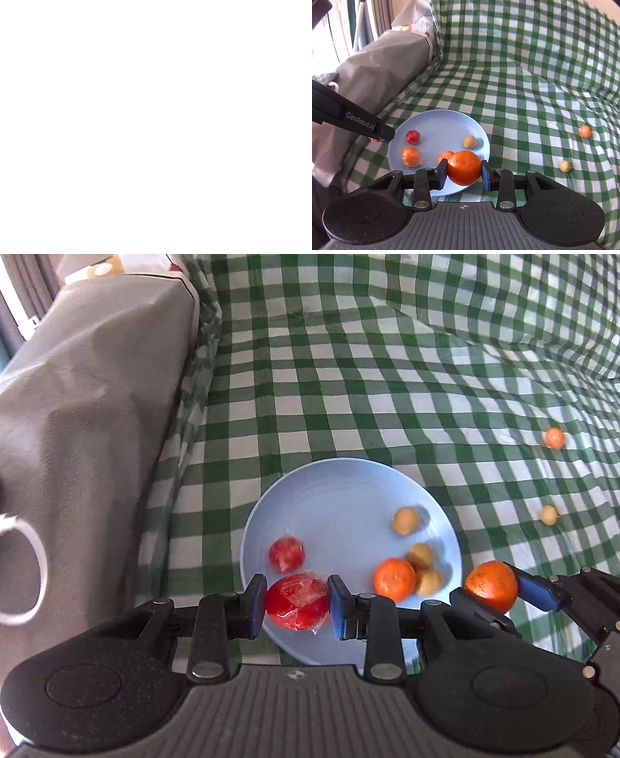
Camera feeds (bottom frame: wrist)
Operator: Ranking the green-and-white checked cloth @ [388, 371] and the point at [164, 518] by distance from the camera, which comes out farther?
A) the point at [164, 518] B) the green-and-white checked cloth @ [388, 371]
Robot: B) the green-and-white checked cloth @ [388, 371]
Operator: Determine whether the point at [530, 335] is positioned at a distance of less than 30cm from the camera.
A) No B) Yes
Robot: A) No
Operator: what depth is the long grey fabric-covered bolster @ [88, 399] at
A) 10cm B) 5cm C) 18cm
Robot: C) 18cm
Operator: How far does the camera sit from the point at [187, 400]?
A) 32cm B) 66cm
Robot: A) 32cm
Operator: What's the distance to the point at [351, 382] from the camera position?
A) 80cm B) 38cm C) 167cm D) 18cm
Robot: B) 38cm
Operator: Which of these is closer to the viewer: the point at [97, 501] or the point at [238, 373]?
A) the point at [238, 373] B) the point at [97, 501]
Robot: B) the point at [97, 501]
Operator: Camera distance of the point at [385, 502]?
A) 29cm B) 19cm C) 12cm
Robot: A) 29cm
